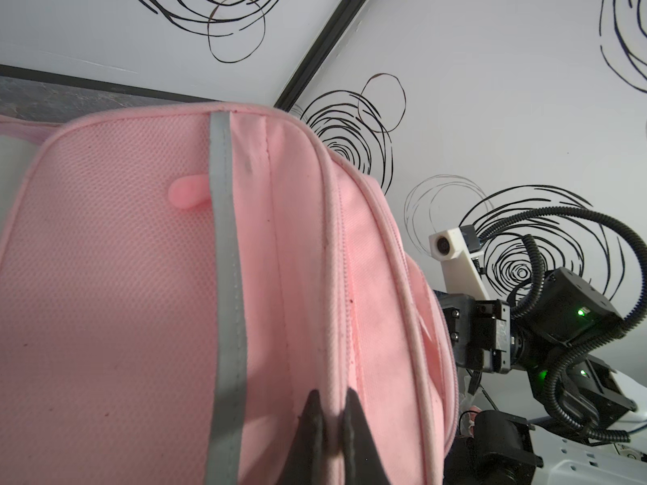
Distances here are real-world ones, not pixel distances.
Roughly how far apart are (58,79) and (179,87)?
182mm

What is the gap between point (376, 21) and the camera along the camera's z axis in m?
0.60

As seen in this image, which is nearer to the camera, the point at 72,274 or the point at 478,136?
the point at 72,274

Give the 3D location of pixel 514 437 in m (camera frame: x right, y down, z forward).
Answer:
(0.268, 0.255, 0.363)

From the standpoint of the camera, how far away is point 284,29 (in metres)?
0.57

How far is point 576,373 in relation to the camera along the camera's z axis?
0.28 metres

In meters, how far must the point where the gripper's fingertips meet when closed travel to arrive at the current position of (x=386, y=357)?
0.04

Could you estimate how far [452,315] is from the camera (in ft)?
0.87

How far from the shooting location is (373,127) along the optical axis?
667 millimetres

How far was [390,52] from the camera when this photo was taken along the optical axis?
606 mm

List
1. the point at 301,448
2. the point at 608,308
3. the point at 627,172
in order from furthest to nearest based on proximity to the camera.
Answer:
1. the point at 627,172
2. the point at 608,308
3. the point at 301,448

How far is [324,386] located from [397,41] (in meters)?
0.70

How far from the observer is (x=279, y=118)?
0.14 metres

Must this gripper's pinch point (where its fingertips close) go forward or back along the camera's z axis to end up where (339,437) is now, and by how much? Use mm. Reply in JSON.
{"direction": "back", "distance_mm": 18}

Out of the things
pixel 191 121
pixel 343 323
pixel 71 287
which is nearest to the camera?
pixel 343 323

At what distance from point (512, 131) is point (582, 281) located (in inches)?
14.70

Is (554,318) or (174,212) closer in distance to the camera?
(174,212)

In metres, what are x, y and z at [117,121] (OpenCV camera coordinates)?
(-0.114, -0.063, 0.156)

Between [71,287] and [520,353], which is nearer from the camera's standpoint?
[71,287]

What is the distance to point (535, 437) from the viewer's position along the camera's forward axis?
1.174 feet

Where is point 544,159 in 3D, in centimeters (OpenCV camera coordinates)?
(43.4, -15.3, 51.4)

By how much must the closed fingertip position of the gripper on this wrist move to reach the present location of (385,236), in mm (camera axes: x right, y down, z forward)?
(28, -55, 39)

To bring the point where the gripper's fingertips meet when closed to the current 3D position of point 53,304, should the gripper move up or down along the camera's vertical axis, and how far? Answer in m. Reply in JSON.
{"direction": "up", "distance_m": 0.028}

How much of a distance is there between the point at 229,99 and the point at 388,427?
676mm

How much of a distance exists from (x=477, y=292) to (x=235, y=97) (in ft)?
2.03

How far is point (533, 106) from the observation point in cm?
50.3

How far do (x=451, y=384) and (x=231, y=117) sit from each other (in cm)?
18.2
